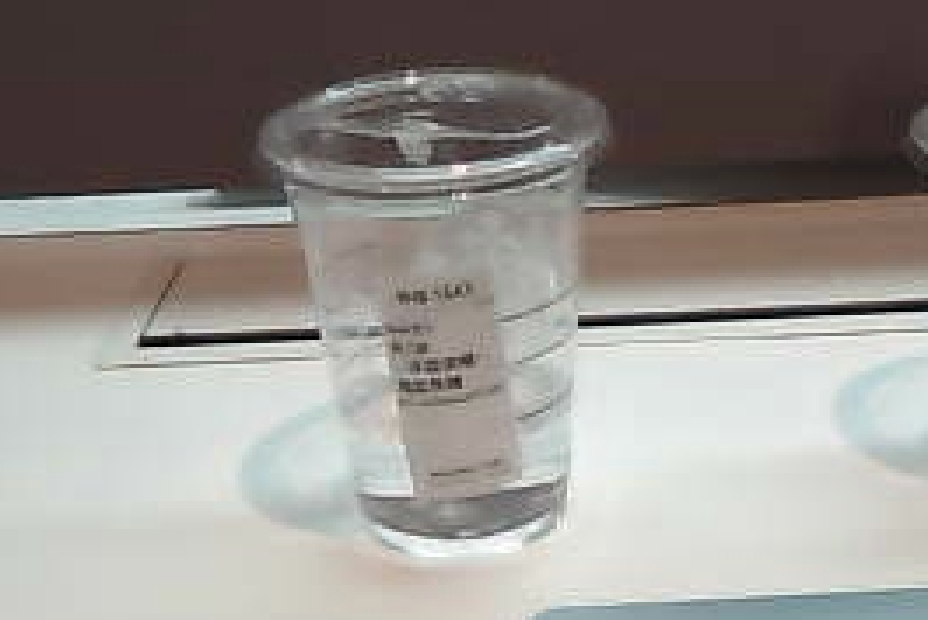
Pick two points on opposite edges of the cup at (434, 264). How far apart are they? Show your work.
True size ≈ 14.2 cm
Opposite edges: (434, 71), (434, 555)
Apparent size = 555 - 71 = 484 px
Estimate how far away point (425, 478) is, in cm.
45.6
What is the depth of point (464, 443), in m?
0.448
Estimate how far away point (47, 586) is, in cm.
46.8
